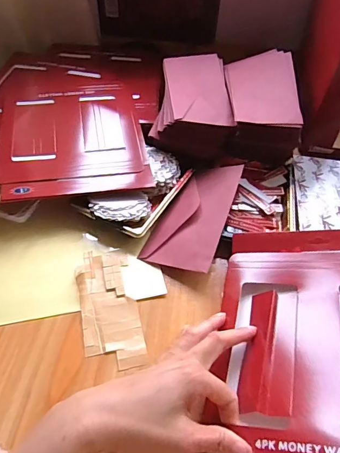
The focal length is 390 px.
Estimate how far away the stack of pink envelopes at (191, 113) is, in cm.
61.8
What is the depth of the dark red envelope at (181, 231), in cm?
51.2
